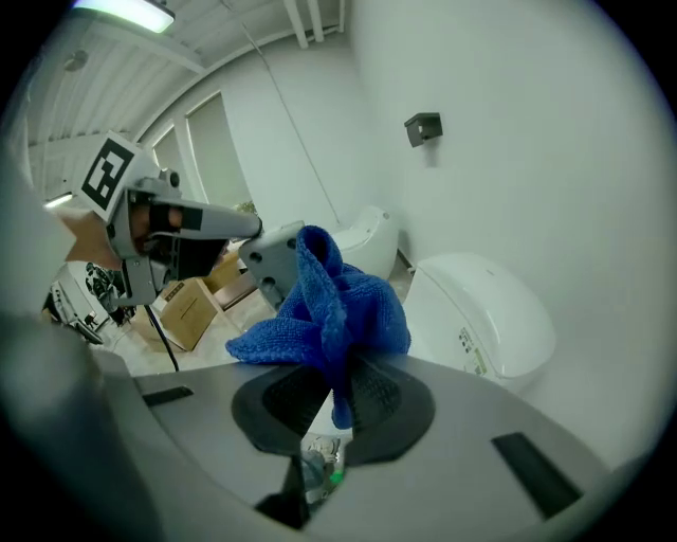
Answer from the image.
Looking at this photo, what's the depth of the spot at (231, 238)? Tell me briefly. I'd estimate 14.3cm.
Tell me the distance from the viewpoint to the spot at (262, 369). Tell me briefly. Maybe 6.8cm.
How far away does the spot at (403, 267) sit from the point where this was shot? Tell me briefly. About 152.5cm.
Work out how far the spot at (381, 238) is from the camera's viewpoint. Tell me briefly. Roughly 114.5cm.
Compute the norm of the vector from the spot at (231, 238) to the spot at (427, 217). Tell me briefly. Best guess: 102.8cm.
